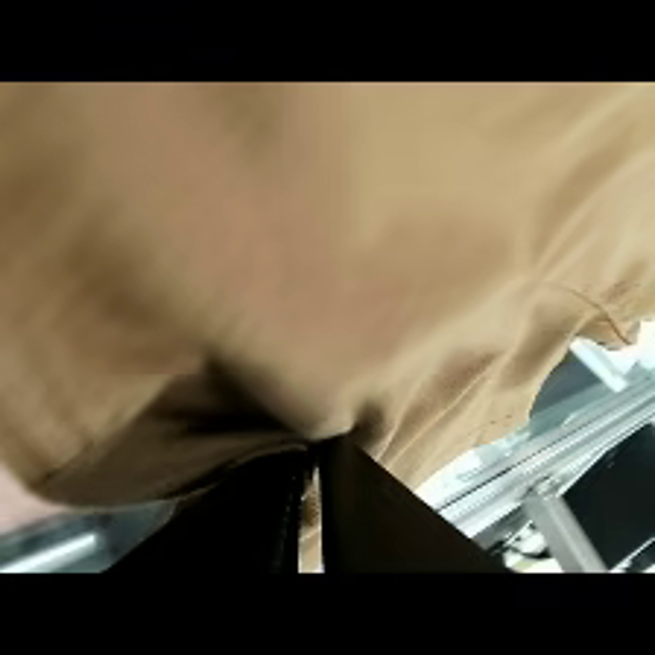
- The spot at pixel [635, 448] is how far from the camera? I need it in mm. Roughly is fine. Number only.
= 582
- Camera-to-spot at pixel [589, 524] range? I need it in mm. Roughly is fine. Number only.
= 585
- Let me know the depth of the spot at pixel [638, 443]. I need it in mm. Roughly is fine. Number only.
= 582
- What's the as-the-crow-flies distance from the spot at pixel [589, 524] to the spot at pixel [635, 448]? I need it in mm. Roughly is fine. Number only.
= 74
